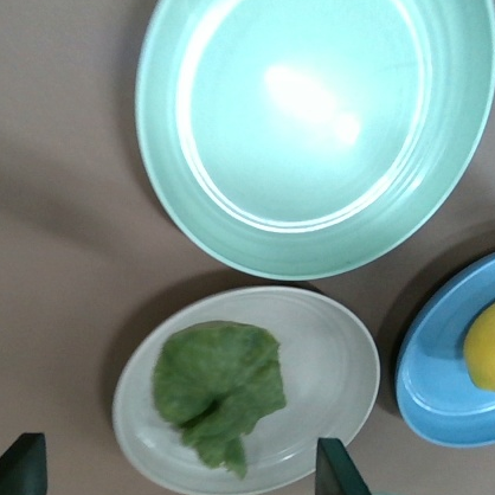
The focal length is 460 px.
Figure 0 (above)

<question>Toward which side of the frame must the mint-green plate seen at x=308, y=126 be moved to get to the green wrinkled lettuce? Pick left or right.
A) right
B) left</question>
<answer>B)</answer>
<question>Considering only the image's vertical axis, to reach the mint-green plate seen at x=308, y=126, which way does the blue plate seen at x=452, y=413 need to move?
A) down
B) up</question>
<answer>B)</answer>
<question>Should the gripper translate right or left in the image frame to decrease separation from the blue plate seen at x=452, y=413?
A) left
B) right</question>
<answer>B)</answer>
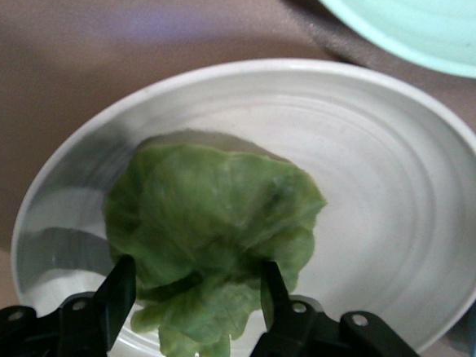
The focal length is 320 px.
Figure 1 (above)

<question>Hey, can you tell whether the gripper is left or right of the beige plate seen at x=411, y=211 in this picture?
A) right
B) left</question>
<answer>B)</answer>
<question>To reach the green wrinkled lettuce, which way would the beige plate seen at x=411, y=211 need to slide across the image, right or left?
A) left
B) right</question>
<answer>A)</answer>
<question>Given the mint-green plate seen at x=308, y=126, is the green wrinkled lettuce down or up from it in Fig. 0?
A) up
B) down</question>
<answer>B)</answer>
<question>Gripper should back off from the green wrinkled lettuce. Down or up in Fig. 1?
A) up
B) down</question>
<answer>B)</answer>
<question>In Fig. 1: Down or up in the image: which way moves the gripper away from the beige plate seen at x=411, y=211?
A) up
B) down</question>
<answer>B)</answer>
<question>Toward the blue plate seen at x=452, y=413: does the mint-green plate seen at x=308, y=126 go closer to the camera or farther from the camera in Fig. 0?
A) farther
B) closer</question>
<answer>A)</answer>
